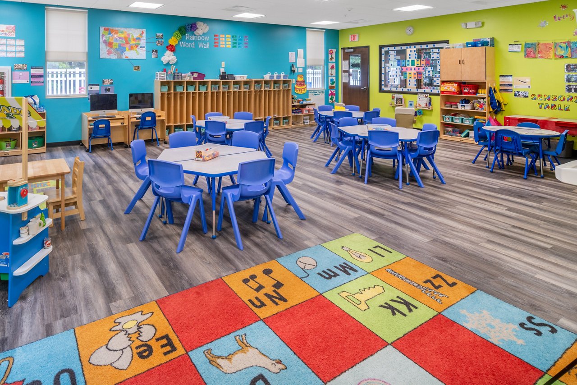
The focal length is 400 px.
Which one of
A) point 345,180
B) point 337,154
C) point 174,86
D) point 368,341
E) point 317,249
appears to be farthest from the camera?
point 174,86

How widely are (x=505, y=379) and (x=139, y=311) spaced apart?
7.48ft

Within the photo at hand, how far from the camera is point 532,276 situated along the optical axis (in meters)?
3.22

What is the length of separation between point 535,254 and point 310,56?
10.3m

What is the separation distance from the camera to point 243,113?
8203 mm

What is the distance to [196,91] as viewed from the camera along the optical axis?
1002cm

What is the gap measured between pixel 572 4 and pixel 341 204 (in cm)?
648

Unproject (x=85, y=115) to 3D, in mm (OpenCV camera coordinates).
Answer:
(-4430, -1676, 8633)

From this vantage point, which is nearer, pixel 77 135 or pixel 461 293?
pixel 461 293

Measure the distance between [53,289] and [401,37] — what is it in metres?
10.6

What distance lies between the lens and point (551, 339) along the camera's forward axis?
2.43 m

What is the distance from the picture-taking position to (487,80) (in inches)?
349

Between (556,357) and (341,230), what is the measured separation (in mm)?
2259

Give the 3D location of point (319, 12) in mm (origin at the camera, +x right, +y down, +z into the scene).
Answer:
(741, -4262, 9367)

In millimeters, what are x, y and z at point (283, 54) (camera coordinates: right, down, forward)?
(-143, -4170, 11945)

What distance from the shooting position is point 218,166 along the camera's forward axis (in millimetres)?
4004

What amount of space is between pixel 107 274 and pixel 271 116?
8.98 metres

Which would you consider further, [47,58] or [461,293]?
[47,58]

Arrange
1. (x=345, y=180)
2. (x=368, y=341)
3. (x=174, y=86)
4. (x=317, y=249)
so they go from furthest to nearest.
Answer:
1. (x=174, y=86)
2. (x=345, y=180)
3. (x=317, y=249)
4. (x=368, y=341)

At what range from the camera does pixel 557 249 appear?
3717 millimetres

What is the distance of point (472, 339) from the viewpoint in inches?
95.9

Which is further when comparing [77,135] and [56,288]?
[77,135]

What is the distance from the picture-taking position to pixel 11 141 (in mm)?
7785
